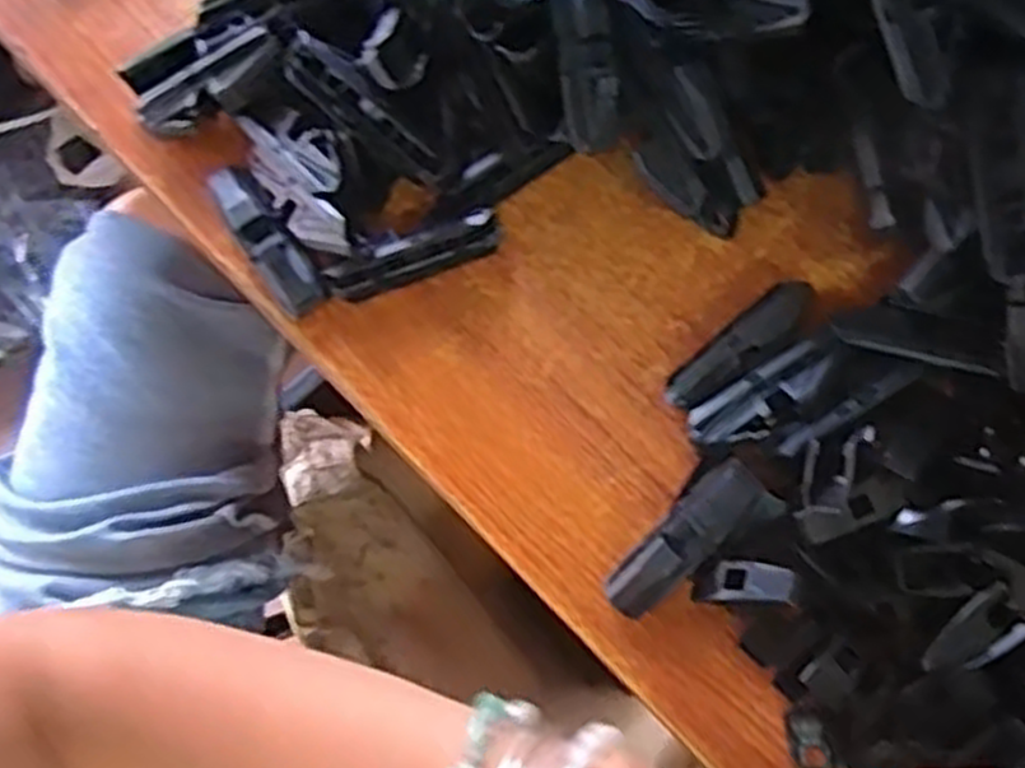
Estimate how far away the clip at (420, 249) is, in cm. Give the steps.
Endpoints: (325, 282), (498, 223)
Actual span ≈ 7.6 cm
Apparent span = sqrt((498 - 325)^2 + (282 - 223)^2) = 183 px
Focal length ≈ 960 px
Distance from the camera = focal length * actual span / apparent span = 960 * 7.6 / 183 = 39.9 cm
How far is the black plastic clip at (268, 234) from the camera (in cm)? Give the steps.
Endpoints: (220, 170), (313, 309)
Actual span ≈ 7.0 cm
Apparent span = sqrt((313 - 220)^2 + (309 - 170)^2) = 167 px
Distance from the camera = focal length * actual span / apparent span = 960 * 7.0 / 167 = 40.2 cm
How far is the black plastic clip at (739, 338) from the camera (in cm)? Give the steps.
Endpoints: (670, 405), (812, 288)
Actual span ≈ 7.4 cm
Apparent span = sqrt((812 - 670)^2 + (405 - 288)^2) = 184 px
Distance from the camera = focal length * actual span / apparent span = 960 * 7.4 / 184 = 38.6 cm
